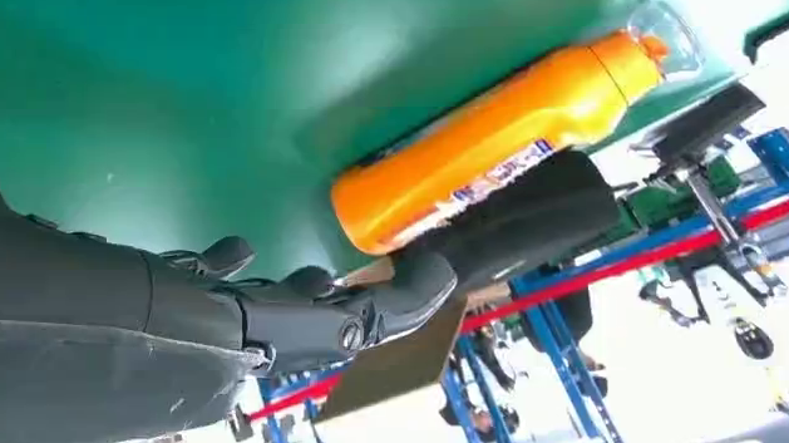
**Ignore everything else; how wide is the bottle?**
70 mm.

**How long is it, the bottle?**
288 mm.

